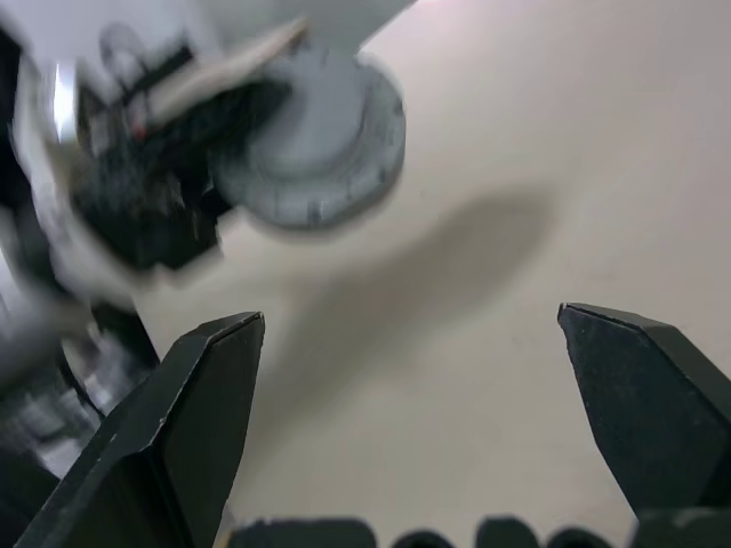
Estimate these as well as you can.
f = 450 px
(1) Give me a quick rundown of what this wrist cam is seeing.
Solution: Two dark gripper fingers frame a mostly bare, pale surface with a soft shadow across it. At the upper left there's a blurry grey round part next to black and light-coloured hardware. More blurred clutter runs down the left edge.
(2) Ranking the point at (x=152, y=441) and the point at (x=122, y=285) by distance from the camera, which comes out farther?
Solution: the point at (x=122, y=285)
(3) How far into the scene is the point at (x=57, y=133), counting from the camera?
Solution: 18.1 cm
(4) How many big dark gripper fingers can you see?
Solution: Two big dark fingers are visible, one on each side.
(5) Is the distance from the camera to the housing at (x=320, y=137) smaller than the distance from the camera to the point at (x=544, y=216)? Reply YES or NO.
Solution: YES
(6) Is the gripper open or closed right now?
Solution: The gripper is open, with a wide gap between its jaws.
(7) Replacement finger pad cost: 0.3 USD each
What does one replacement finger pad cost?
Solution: One replacement finger pad costs 0.3 USD.
